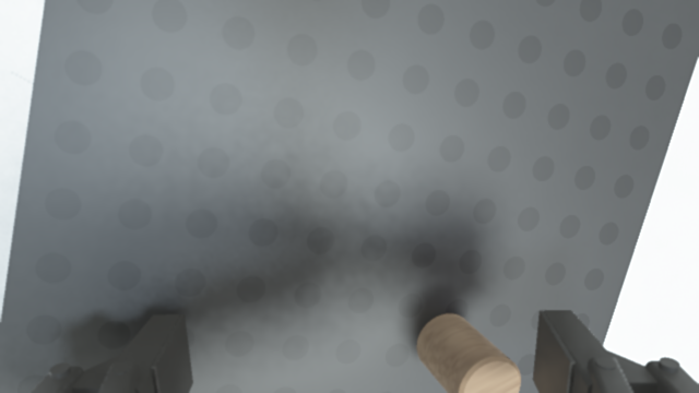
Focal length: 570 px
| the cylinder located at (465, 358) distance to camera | 176 mm. |
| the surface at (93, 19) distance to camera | 148 mm. |
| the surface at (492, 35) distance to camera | 183 mm. |
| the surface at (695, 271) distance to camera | 237 mm. |
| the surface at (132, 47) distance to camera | 152 mm. |
